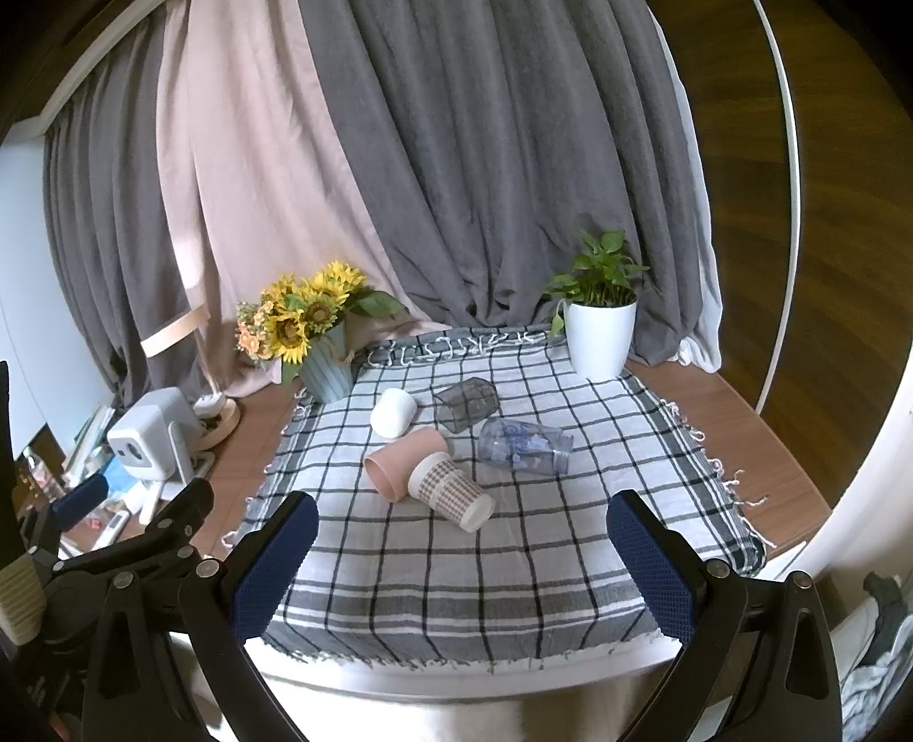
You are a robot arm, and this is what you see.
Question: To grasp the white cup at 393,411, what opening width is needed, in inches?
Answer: approx. 2.6 in

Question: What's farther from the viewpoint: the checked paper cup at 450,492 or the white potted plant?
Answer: the white potted plant

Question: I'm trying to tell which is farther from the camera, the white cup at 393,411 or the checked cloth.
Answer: the white cup

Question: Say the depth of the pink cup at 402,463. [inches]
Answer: approx. 17.4 in

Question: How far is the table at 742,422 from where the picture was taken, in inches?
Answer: approx. 18.4 in

